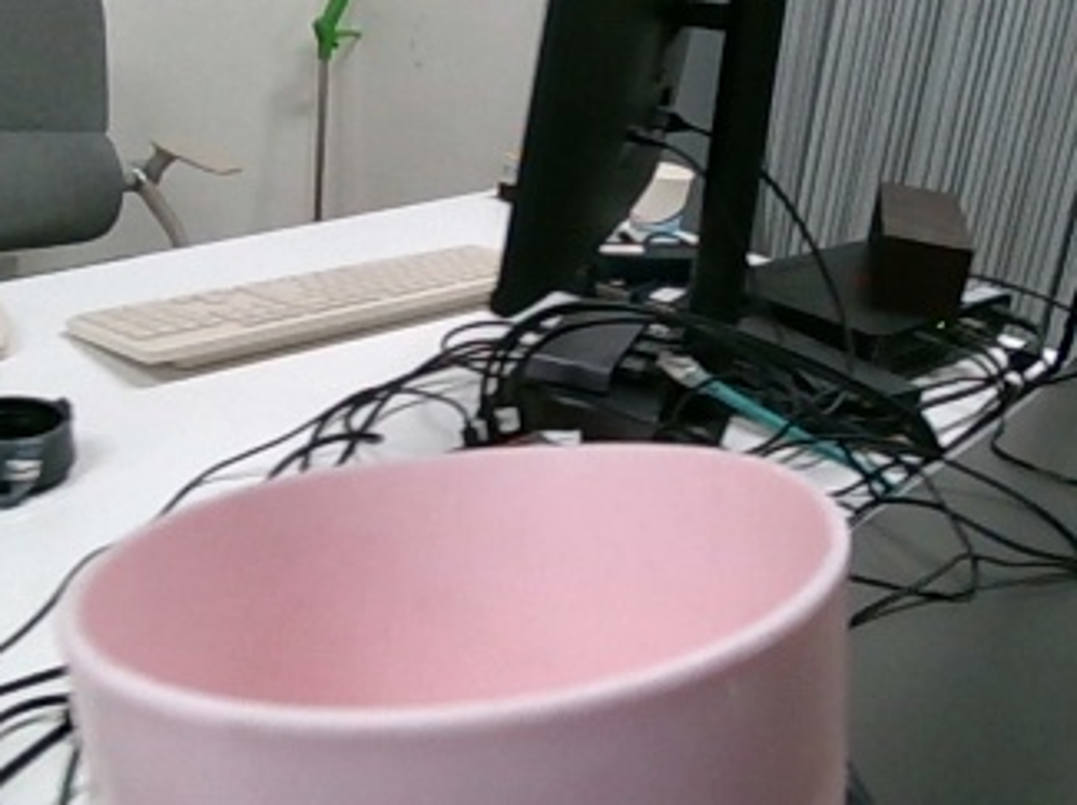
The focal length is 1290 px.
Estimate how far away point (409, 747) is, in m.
0.09
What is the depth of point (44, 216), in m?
1.97
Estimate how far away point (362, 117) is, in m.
2.61
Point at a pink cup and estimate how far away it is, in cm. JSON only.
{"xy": [462, 740], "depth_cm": 8.7}
